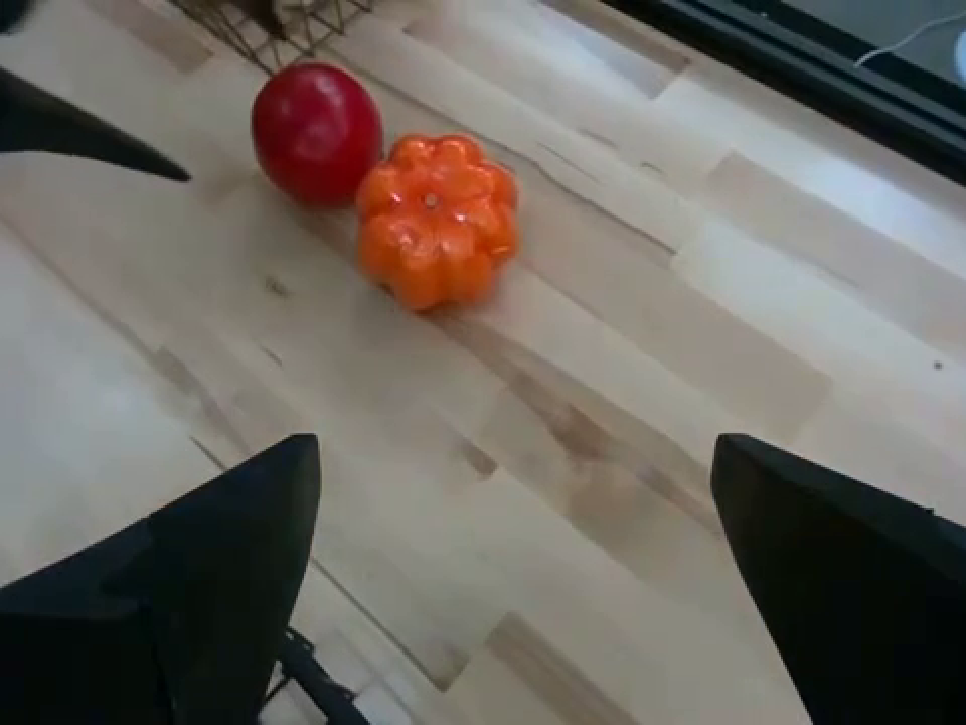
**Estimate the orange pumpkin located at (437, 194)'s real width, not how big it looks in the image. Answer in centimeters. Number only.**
7.0

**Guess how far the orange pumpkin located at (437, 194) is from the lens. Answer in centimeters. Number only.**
29.1

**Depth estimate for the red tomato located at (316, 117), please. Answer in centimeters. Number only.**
32.6

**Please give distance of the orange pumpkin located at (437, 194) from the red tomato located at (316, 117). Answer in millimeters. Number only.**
85

